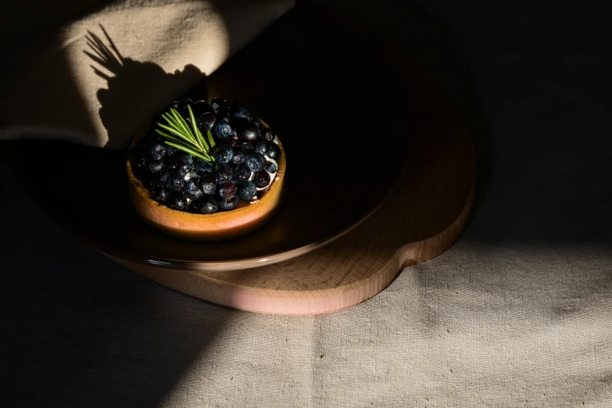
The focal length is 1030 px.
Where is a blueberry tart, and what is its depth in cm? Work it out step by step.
Location: (206, 171)
Edge pixels: (128, 171), (284, 170)
Size in pixels = sqrt((284 - 128)**2 + (171 - 170)**2) = 156 px
Physical size ~ 8.9 cm
Distance = focal length * physical size / size in pixels = 1030 * 8.9 / 156 = 58.8 cm
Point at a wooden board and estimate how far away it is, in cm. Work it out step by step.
Location: (367, 244)
Edge pixels: (230, 306), (474, 169)
Size in pixels = sqrt((474 - 230)**2 + (306 - 169)**2) = 280 px
Physical size ~ 16.8 cm
Distance = focal length * physical size / size in pixels = 1030 * 16.8 / 280 = 61.8 cm
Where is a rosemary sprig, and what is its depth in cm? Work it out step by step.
Location: (186, 135)
Edge pixels: (162, 116), (214, 159)
Size in pixels = sqrt((214 - 162)**2 + (159 - 116)**2) = 67 px
Physical size ~ 3.8 cm
Distance = focal length * physical size / size in pixels = 1030 * 3.8 / 67 = 58.4 cm
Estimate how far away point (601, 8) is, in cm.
85.0
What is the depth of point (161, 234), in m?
0.60
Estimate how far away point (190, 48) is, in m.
0.67
